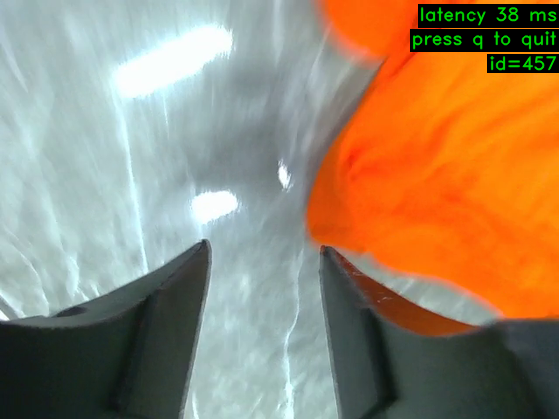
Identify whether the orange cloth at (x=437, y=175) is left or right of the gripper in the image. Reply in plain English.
For alignment with the orange cloth at (x=437, y=175), the direction of travel is right.
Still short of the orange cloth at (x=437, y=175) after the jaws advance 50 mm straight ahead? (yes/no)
Yes.
